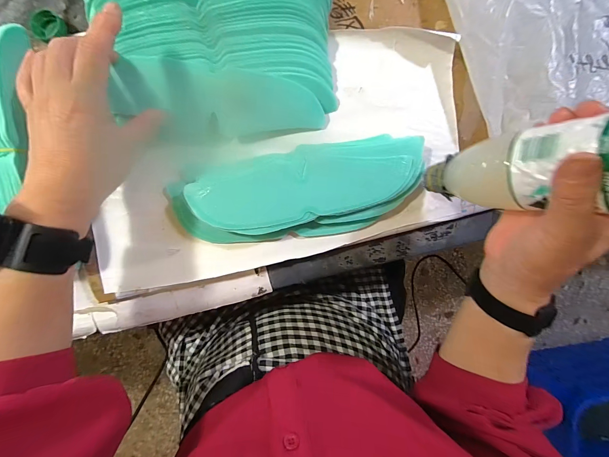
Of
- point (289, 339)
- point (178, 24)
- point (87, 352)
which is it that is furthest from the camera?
point (87, 352)

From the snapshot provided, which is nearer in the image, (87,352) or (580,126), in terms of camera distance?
(580,126)

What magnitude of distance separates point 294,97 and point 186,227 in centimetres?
18.9

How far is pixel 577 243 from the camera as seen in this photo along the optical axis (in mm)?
199

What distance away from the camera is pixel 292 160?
313 mm

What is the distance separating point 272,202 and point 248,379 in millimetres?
213

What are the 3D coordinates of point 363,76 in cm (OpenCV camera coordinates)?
(6.9, -17.8, 33.0)

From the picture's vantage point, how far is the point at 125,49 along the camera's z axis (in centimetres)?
26.9

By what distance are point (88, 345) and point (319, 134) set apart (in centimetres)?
116.5

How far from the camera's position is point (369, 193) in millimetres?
312

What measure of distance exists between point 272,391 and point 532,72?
42.2 cm

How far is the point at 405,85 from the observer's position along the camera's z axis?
1.103ft

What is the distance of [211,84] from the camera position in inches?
11.50

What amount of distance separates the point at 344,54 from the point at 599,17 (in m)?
0.311

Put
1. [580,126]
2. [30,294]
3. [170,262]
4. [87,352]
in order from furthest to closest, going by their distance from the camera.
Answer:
[87,352], [170,262], [30,294], [580,126]

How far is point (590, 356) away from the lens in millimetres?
1092

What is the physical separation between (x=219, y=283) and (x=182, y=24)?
27.4 cm

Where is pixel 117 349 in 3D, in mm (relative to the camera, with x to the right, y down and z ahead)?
(-690, 446, 1043)

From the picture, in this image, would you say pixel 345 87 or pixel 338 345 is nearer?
pixel 345 87

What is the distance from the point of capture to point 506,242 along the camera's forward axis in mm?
244

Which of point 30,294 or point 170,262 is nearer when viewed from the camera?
point 30,294

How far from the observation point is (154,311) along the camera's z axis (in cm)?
34.7

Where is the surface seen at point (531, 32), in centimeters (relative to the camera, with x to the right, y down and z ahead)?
(23.6, -20.3, 29.4)
